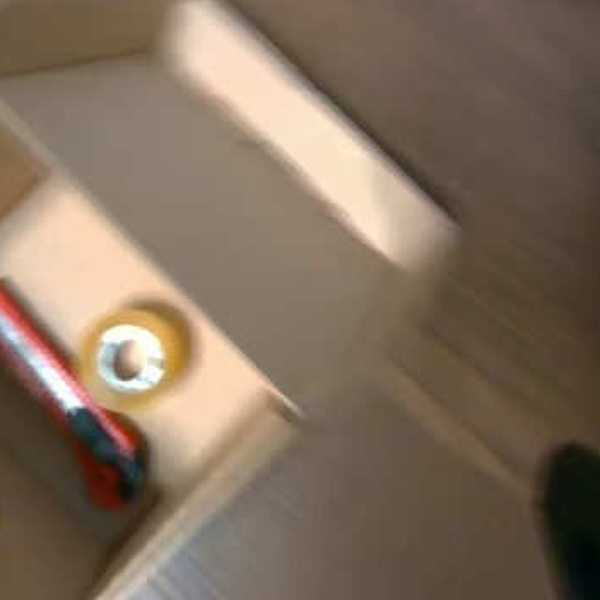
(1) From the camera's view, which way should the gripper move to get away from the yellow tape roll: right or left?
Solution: right
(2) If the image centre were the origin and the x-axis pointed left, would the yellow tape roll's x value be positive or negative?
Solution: positive
